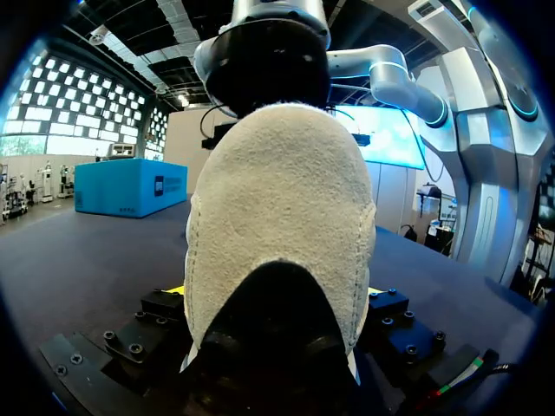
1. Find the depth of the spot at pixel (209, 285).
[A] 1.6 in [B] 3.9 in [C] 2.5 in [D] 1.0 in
C
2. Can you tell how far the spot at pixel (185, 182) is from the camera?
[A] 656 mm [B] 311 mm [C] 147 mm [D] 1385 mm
A
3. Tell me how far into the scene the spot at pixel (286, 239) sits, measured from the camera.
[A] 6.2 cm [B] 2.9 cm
A
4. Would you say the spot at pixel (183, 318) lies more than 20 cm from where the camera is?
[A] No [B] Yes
A
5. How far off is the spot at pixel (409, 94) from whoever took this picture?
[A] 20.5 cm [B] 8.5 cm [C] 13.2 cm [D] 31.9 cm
D
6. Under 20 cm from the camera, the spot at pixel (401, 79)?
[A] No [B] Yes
A
